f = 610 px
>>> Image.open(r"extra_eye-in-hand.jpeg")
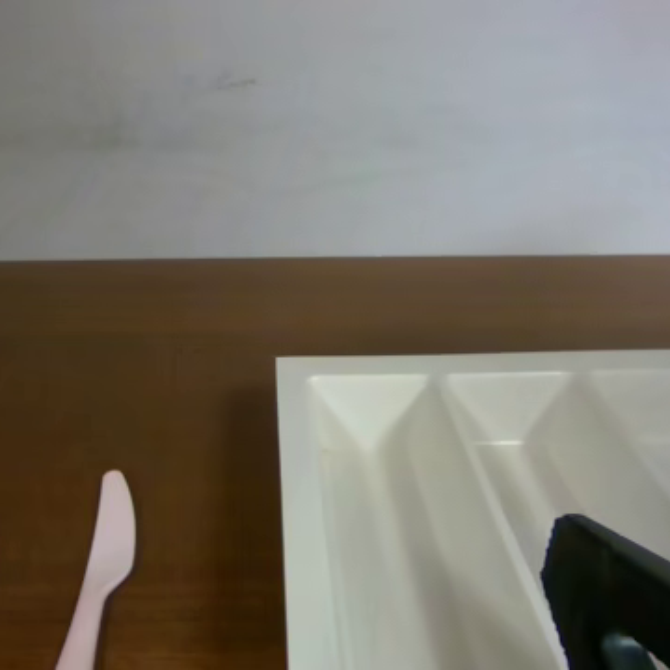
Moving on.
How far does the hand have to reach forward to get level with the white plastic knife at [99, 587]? around 129 millimetres
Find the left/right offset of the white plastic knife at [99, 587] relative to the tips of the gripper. left 76 millimetres
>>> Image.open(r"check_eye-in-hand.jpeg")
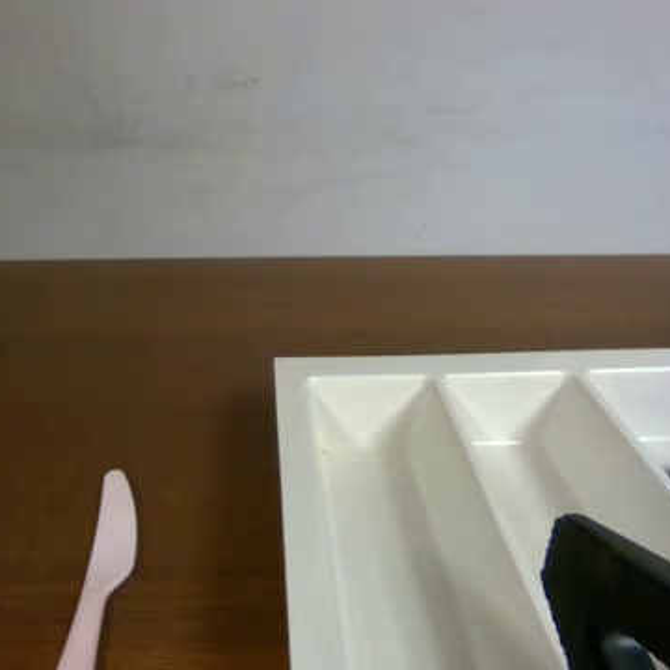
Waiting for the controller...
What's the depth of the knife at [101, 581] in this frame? around 283 millimetres
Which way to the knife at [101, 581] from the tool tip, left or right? left
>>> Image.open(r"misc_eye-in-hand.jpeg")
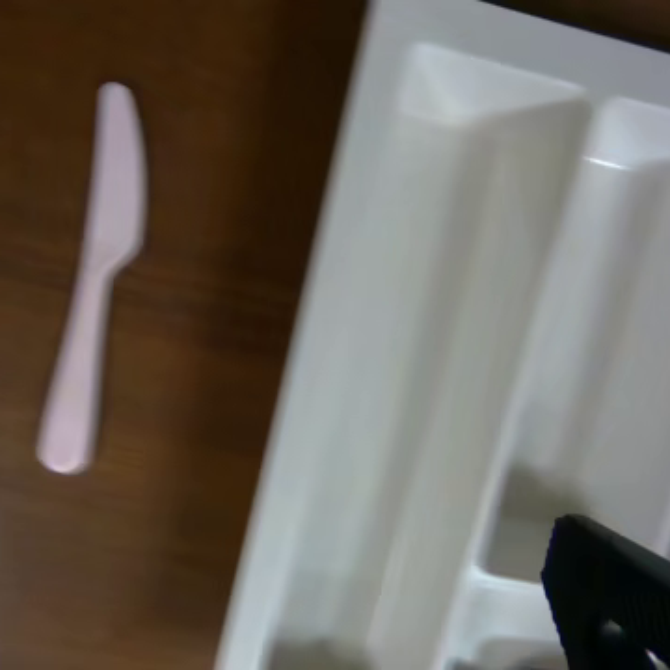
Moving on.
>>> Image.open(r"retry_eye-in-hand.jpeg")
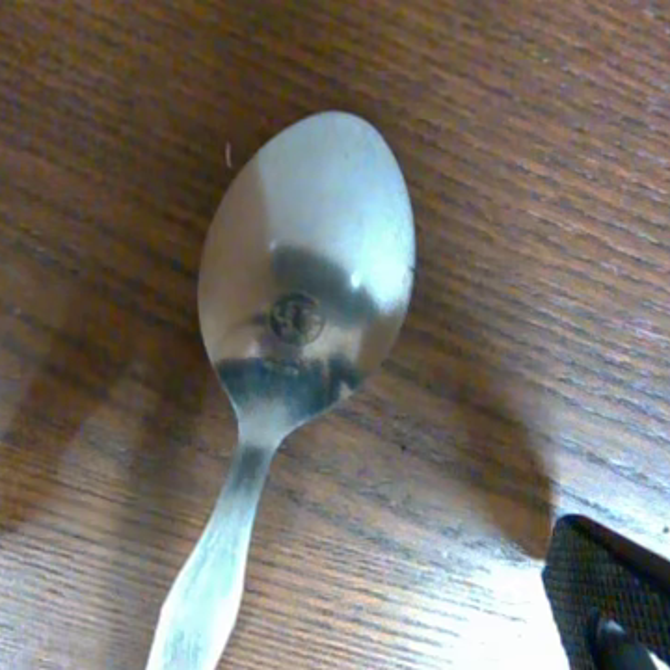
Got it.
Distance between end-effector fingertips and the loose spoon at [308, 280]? around 45 millimetres
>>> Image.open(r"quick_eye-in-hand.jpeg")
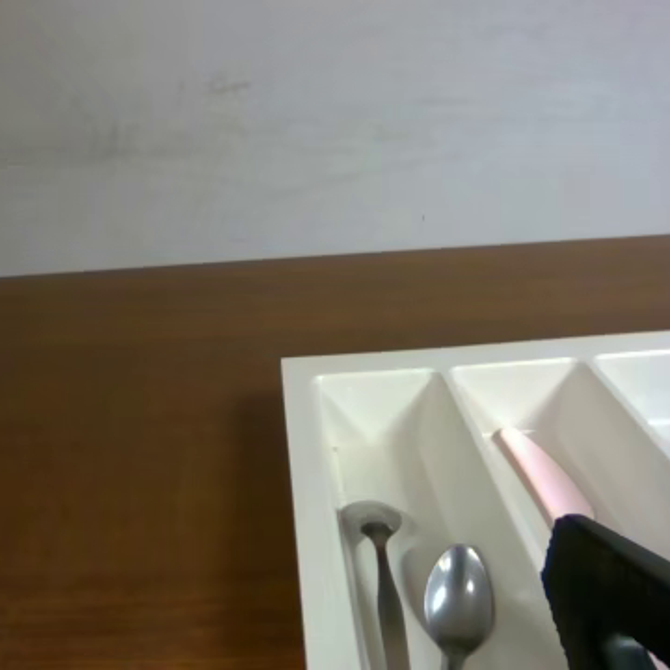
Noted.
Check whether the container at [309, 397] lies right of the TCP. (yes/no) yes
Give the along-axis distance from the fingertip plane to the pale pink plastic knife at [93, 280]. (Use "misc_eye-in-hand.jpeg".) around 185 millimetres
